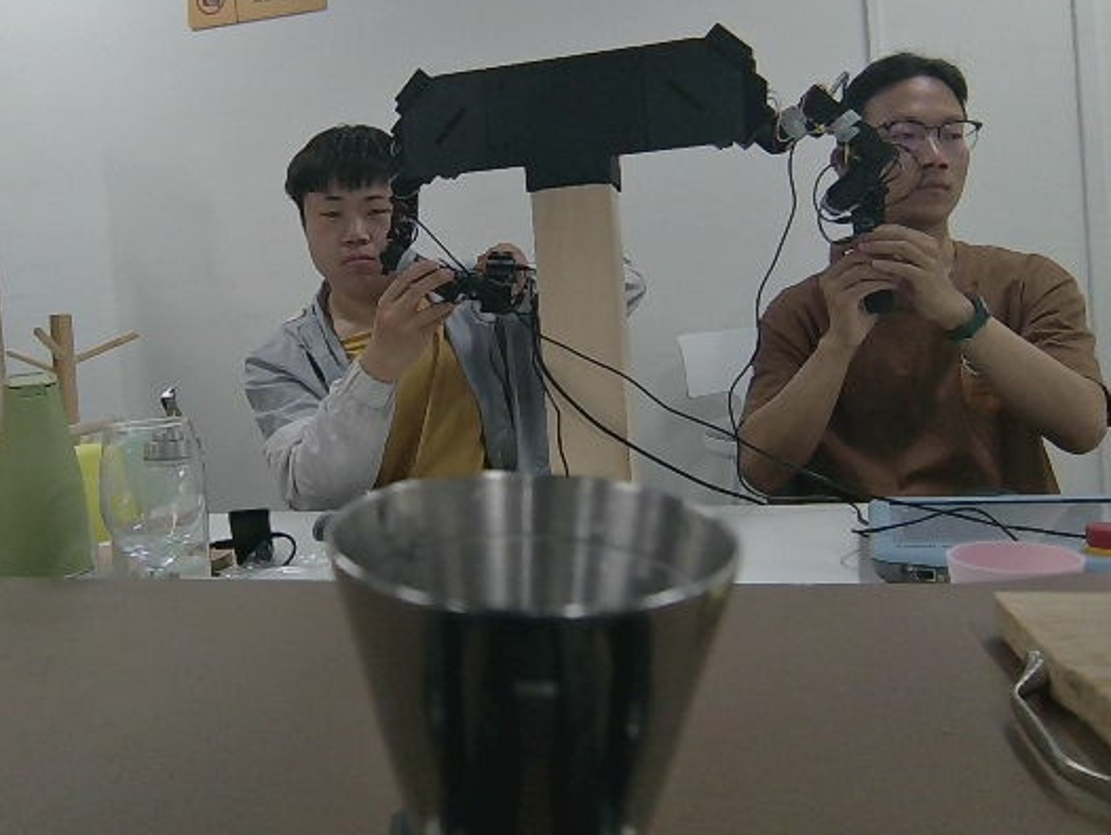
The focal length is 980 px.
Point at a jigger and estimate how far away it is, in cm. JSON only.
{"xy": [503, 728], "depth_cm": 21.7}
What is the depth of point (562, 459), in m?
1.15
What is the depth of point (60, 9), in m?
2.75
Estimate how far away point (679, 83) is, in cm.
109.8
